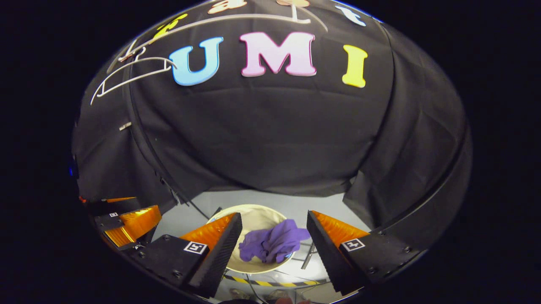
i need the depth for the point at (307,145)
I need it in inches. Answer: 32.2 in
Report the depth value at the point at (171,88). I need it in inches. Answer: 20.0 in
Camera distance of the point at (312,92) (inches)? Answer: 22.8 in
Estimate how far from the lens the point at (218,178) is. I need it in inches. Answer: 41.2 in
What's the camera depth reading for the point at (216,59) (inches)? Answer: 16.9 in
If I'm looking through this camera, how far away is the point at (377,193) (inches)? Answer: 29.7 in
Taking depth into account, what's the distance between the point at (307,145) and the point at (377,193) (inches)? Answer: 27.6 in
Can you tell how far the point at (336,202) is from the camera (inches)? Answer: 39.4 in
